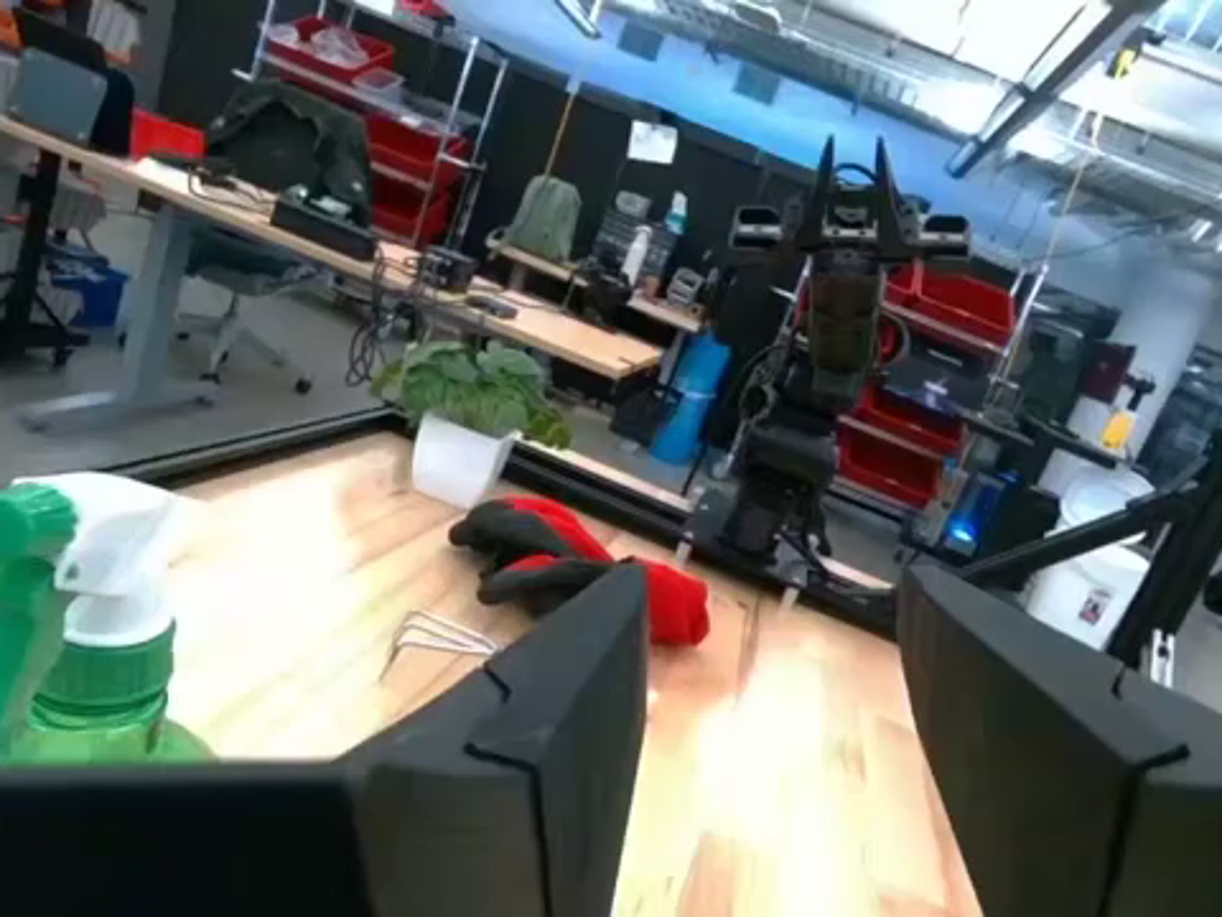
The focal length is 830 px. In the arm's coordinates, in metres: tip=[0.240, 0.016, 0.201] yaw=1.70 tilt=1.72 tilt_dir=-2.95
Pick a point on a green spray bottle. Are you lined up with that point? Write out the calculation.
Green spray bottle: pixel (82, 661)
Going straight down, the gripper lands: below the image
Gap right in the image ≈ -0.129 m
Gap up in the image ≈ 0.077 m
Image right, in the arm's axes = (cos(yaw), sin(yaw)) = (cos(1.70), sin(1.70)) = (-0.129, 0.992)
Image up, in the arm's axes = (-sin(yaw), cos(yaw)) = (-0.992, -0.129)
Move = gap right × image right + gap up × image up = -0.129 × (-0.129, 0.992) + 0.077 × (-0.992, -0.129) = (-0.060, -0.138) m
Goal = tip + move = (0.240, 0.016) + (-0.060, -0.138) = (0.180, -0.122) m
Distance to move = √((-0.060)² + (-0.138)²) = 0.150 m
Lined up (within 0.02 m)? 0.150 ≥ 0.02, so no
